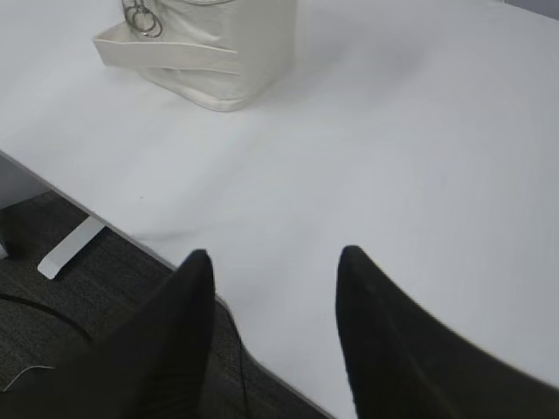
Tell me whether the bag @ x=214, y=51 sits left of the fingers.
A: Yes B: No
Answer: A
How far in the gripper's pointing direction does the bag lie beyond the fingertips?
A: 15 cm B: 7 cm C: 33 cm
Answer: C
Looking at this wrist-camera photo, should the end effector go up or down to be pointed right at the bag?
A: down B: up
Answer: B
